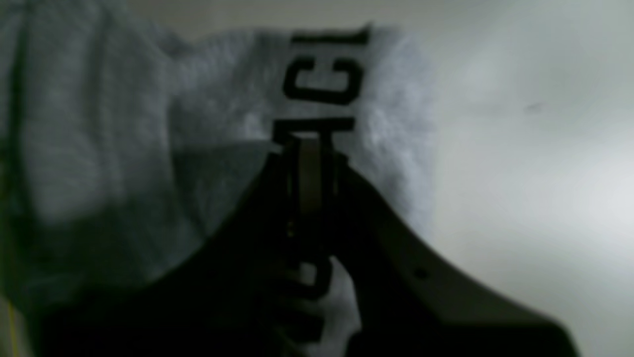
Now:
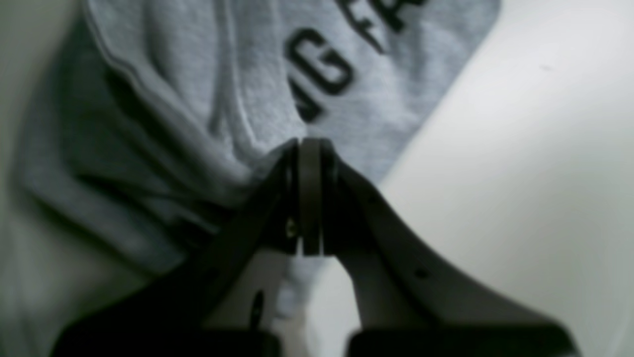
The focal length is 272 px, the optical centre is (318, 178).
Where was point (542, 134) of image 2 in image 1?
out of view
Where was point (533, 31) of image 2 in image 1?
out of view
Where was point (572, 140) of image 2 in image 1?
out of view
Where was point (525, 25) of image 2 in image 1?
out of view
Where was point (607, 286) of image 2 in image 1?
out of view
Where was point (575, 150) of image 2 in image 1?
out of view
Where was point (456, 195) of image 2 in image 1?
out of view
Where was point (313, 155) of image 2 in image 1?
moved
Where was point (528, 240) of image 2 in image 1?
out of view
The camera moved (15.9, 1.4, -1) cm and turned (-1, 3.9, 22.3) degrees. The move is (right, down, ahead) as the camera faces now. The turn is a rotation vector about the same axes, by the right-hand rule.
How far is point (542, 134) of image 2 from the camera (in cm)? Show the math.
Same point in image 1: out of view, so can't triangulate
Depth by eye: about 17.4 cm
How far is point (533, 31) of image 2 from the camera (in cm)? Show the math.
Same point in image 1: out of view, so can't triangulate
Depth by eye: about 17.3 cm
